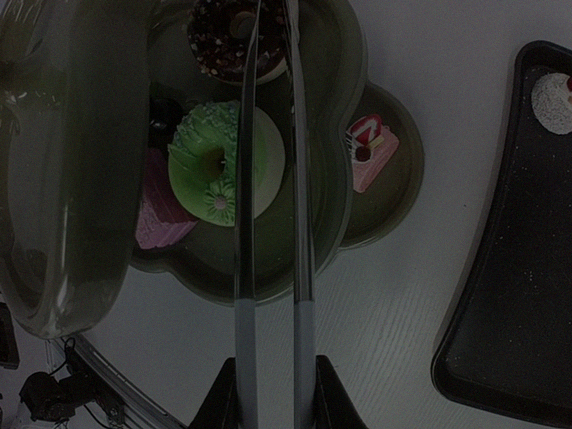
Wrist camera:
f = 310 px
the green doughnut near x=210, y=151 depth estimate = 15cm
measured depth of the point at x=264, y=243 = 17cm
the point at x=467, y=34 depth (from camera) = 23cm
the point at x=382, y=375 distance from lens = 27cm
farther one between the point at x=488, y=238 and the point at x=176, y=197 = the point at x=488, y=238
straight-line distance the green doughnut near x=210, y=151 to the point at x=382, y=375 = 26cm
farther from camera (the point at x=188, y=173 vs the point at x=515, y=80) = the point at x=515, y=80
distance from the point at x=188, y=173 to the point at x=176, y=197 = 3cm
